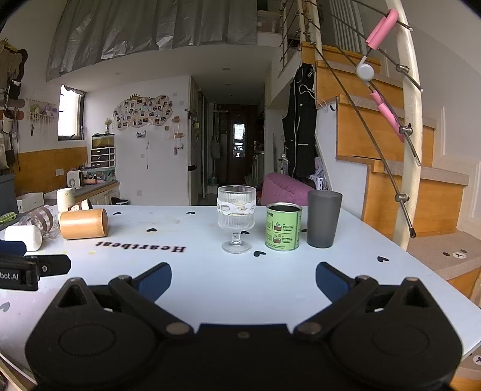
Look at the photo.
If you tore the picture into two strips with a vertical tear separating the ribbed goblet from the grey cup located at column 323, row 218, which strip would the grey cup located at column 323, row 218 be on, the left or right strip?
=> right
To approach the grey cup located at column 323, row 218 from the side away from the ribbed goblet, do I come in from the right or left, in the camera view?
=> right
